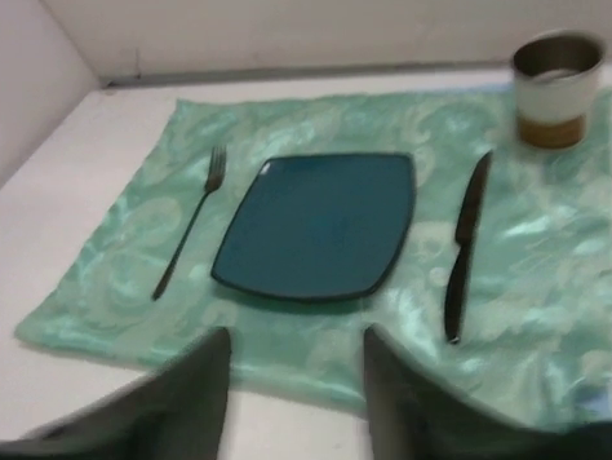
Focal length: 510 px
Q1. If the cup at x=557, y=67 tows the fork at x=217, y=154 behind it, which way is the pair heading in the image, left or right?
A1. right

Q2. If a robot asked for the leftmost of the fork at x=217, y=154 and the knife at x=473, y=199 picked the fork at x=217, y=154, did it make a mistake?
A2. no

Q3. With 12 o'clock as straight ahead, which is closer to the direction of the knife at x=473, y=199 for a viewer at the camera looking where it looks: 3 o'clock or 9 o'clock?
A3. 3 o'clock

